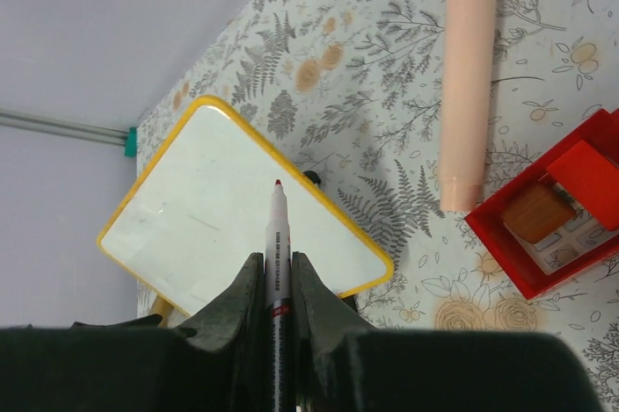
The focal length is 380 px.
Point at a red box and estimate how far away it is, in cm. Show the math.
Location: (609, 132)
Edges: (542, 156), (616, 252)
Span in pixels = √((616 - 542)² + (252 - 156)²) = 121 px
True span ≈ 6.6 cm
Depth = focal length · true span / span in pixels = 380 · 6.6 / 121 = 20.7 cm
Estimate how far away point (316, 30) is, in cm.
44.1
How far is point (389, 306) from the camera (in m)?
0.338
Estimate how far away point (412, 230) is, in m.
0.326
